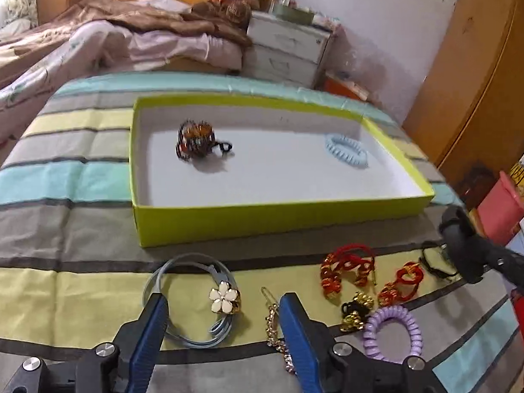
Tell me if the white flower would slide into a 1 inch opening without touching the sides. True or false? true
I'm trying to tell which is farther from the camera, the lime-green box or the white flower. the lime-green box
